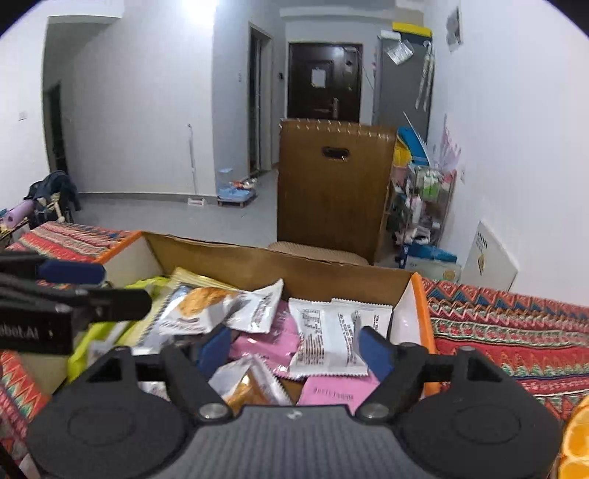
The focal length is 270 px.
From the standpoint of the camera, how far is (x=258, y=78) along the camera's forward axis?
2.927 meters

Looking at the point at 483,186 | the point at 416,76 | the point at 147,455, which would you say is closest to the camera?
the point at 147,455

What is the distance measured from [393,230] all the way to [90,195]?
3856 mm

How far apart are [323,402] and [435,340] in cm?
14.6

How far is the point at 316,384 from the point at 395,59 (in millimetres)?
2687

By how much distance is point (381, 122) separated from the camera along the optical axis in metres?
2.205

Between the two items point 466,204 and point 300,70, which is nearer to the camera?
point 466,204

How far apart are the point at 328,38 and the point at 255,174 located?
2.459m

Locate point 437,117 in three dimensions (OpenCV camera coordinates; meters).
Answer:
(1.141, -1.196, 1.749)

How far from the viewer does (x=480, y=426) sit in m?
0.042

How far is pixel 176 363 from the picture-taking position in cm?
7.7

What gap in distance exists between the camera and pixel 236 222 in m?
2.228

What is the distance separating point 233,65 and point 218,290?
289.8cm

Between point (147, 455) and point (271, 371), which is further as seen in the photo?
point (271, 371)

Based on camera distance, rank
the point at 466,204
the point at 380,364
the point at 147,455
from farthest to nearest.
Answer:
the point at 466,204 → the point at 380,364 → the point at 147,455

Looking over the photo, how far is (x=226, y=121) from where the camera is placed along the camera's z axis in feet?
7.791

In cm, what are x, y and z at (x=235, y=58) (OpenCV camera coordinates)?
(-62.0, -212.9, 215.7)

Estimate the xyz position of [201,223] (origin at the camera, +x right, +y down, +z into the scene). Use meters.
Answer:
(-0.801, -0.361, 2.203)

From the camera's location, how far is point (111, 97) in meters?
2.144

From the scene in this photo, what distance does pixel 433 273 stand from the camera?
1219mm

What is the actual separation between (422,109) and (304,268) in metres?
2.539

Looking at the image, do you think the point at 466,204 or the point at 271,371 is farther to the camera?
the point at 466,204

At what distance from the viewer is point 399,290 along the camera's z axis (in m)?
0.248
